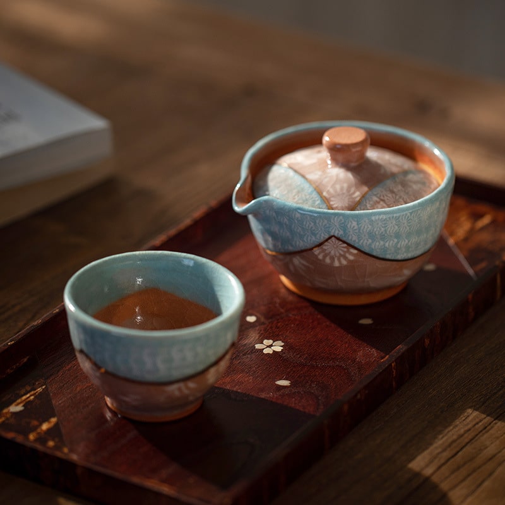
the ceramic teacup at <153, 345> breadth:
6.6 cm
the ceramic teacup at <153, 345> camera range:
45.4 cm
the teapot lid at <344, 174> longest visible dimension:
8.0 cm
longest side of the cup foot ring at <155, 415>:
3.6 cm
